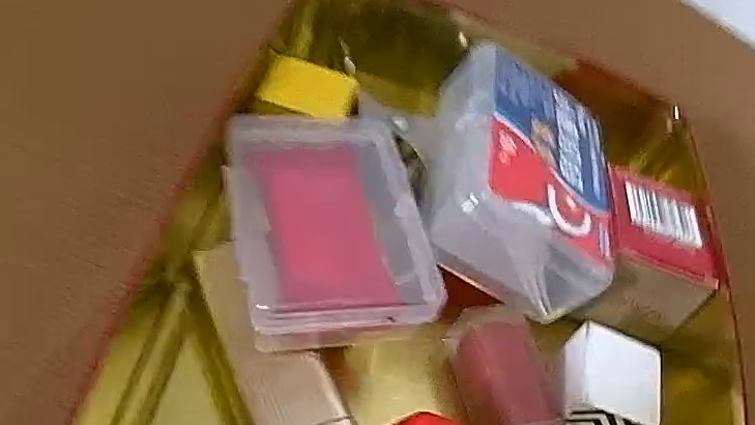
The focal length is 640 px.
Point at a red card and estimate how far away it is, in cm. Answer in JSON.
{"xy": [332, 236], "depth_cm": 19.9}
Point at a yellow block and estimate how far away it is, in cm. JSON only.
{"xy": [307, 88], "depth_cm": 24.8}
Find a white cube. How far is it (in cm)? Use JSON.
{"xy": [614, 387], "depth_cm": 20.1}
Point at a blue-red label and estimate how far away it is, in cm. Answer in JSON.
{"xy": [534, 174], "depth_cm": 20.8}
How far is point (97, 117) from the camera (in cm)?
26.8
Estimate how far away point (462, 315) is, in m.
0.223
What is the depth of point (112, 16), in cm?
31.3
